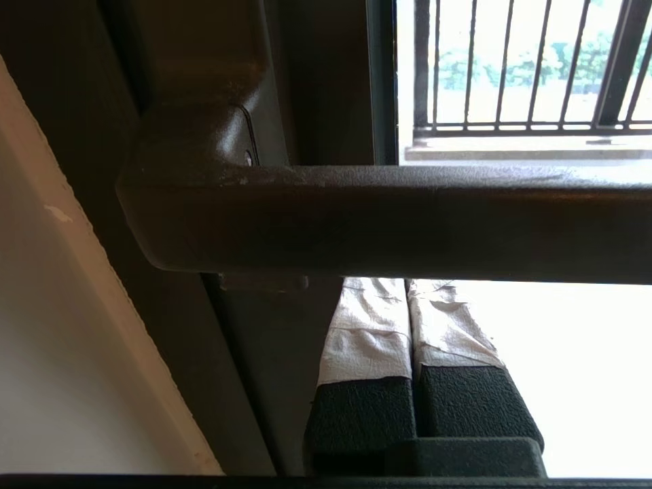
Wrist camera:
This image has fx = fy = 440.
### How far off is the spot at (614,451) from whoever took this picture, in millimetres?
The camera is 994 mm from the spot at (614,451).

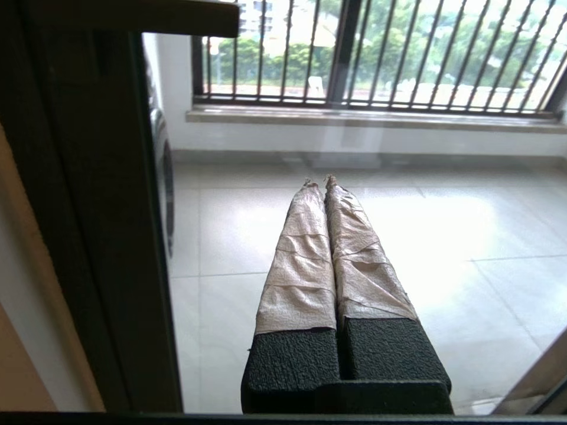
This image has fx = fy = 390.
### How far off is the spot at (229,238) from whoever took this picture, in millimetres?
The camera is 1543 mm from the spot at (229,238).

